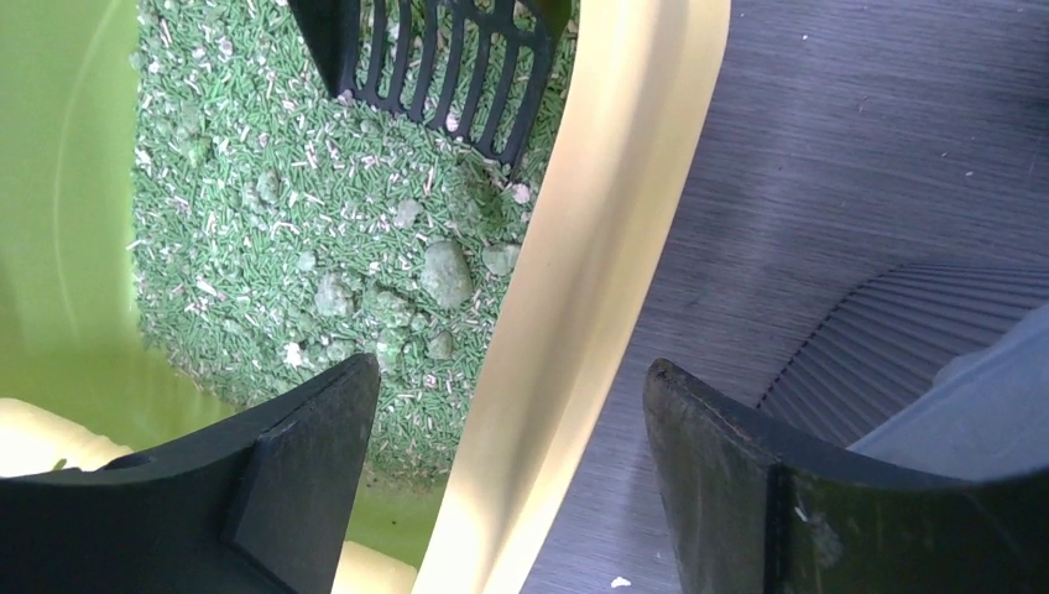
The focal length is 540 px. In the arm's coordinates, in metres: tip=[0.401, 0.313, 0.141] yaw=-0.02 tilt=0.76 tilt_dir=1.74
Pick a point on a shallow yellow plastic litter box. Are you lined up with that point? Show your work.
Shallow yellow plastic litter box: at (89, 389)
Where the gripper would land if it went straight down: (507, 368)
Offset right in the picture ~ -0.238 m
Offset up in the picture ~ -0.044 m
Picture right, in the arm's axes = (cos(yaw), sin(yaw)) = (cos(-0.02), sin(-0.02)) = (1.000, -0.020)
Picture up, in the arm's axes = (-sin(yaw), cos(yaw)) = (0.020, 1.000)
Move = offset right * picture right + offset up * picture up = -0.238 * (1.000, -0.020) + (-0.044) * (0.020, 1.000) = (-0.239, -0.039) m
Goal = tip + move = (0.401, 0.313) + (-0.239, -0.039) = (0.162, 0.274) m
Distance to move = sqrt((-0.239)**2 + (-0.039)**2) = 0.242 m
Lined up (within 0.02 m)? 0.242 >= 0.02, so no
